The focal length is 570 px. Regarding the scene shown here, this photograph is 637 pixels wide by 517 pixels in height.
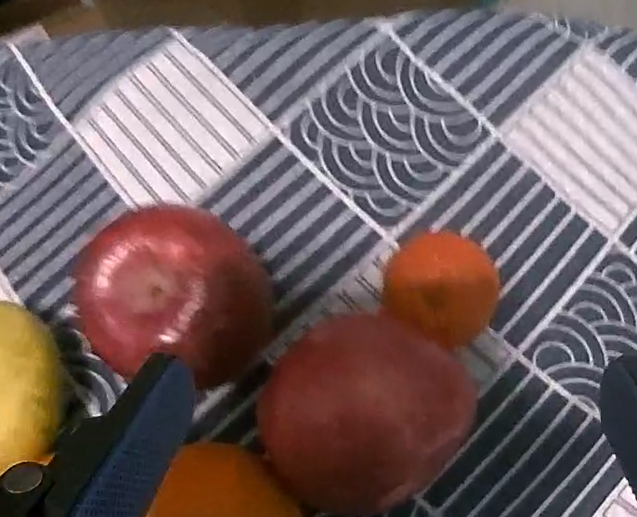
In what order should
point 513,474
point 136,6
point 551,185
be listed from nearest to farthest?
point 513,474, point 551,185, point 136,6

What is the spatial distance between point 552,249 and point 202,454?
0.557ft

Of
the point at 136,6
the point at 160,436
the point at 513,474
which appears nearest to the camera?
the point at 160,436

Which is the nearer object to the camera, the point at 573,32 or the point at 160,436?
the point at 160,436

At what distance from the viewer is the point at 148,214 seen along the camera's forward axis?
19.6 centimetres

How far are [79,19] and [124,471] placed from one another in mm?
666

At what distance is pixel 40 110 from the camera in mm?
270

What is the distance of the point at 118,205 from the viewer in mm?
260

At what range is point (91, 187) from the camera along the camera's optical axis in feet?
0.86

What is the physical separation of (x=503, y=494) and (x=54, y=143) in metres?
0.26

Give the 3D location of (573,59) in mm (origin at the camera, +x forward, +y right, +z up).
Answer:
(253, 125, 98)

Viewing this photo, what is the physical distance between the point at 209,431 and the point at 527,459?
12.8cm

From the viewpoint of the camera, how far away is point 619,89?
249mm

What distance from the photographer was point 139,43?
27.0 cm

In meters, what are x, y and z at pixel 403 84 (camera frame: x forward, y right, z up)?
(0.261, 0.039, 0.082)

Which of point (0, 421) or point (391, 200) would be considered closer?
point (0, 421)

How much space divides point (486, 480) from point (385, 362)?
0.09 m

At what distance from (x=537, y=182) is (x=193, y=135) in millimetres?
163

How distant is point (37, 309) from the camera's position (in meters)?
0.24

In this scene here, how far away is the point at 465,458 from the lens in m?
0.21

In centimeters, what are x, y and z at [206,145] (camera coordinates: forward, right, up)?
(26.4, -5.3, 5.2)

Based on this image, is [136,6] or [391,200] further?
[136,6]

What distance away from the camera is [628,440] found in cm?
9.3
